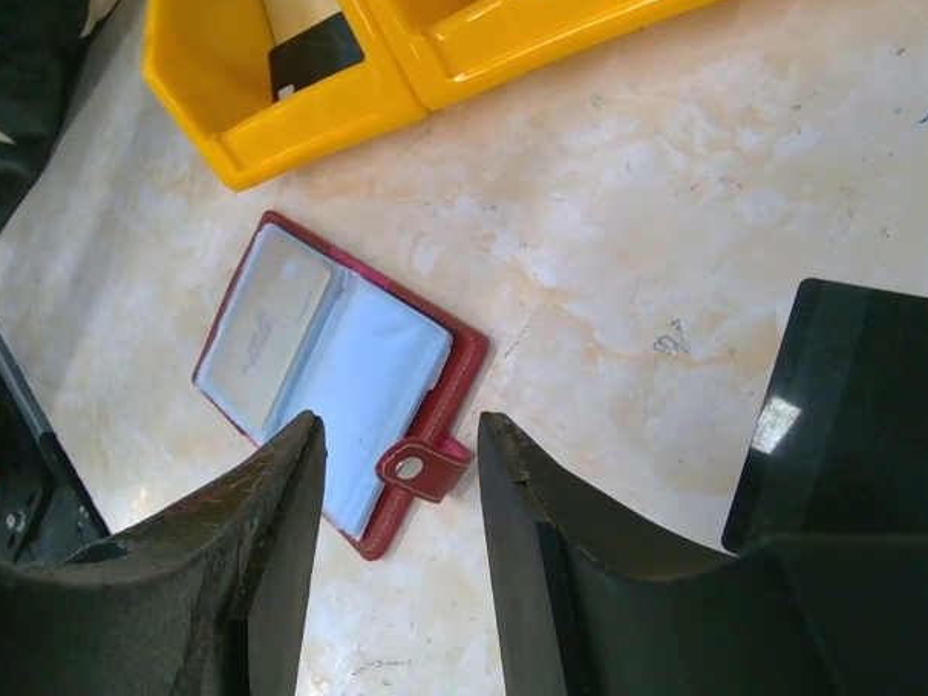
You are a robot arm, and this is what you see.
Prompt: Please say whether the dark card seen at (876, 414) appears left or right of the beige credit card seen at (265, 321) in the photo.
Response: right

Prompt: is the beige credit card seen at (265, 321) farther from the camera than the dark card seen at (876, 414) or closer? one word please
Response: farther

